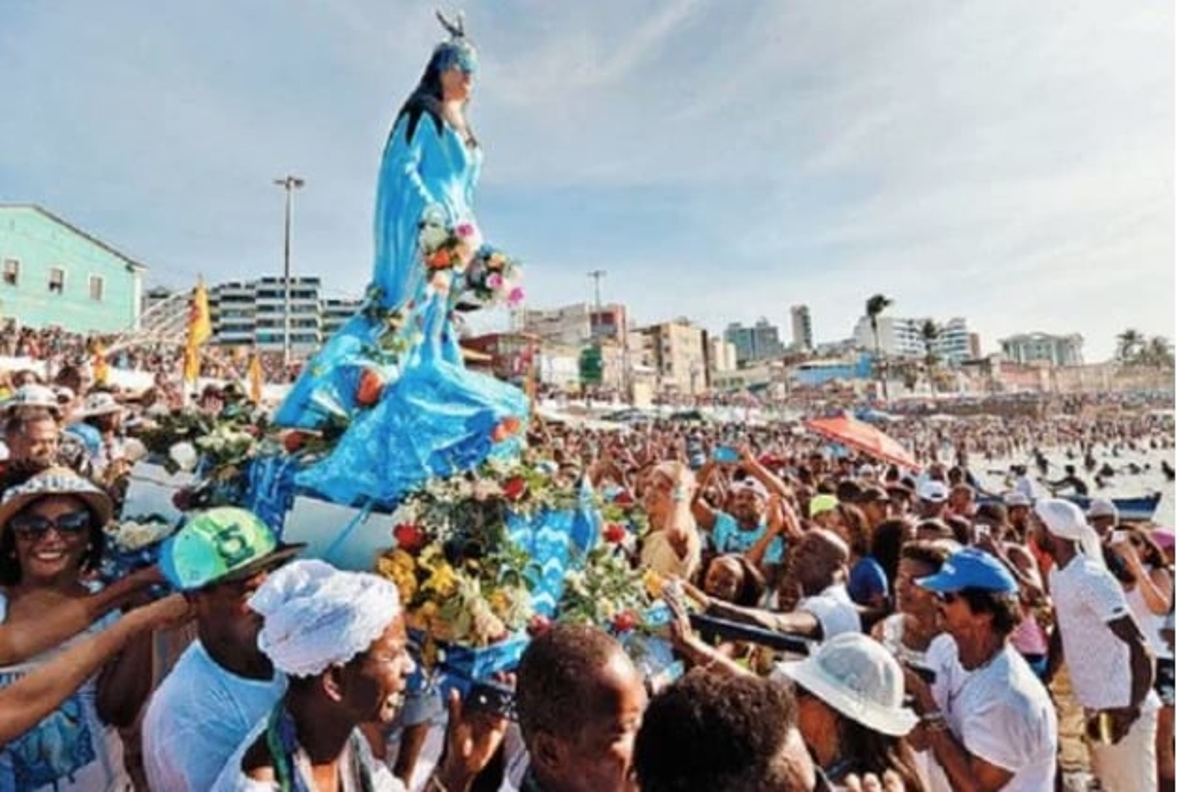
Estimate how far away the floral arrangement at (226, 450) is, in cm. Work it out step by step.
Edges: (193, 443), (258, 443)
Actual size ≈ 33.2 cm
Size in the image = 258 - 193 = 65 px
Focal length ≈ 740 px
Depth = focal length * actual size / size in the image = 740 * 33.2 / 65 = 378.0 cm
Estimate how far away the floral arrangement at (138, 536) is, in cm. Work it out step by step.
Edges: (107, 535), (175, 527)
Actual size ≈ 27.3 cm
Size in the image = sqrt((175 - 107)^2 + (535 - 527)^2) = 68 px
Depth = focal length * actual size / size in the image = 740 * 27.3 / 68 = 297.1 cm
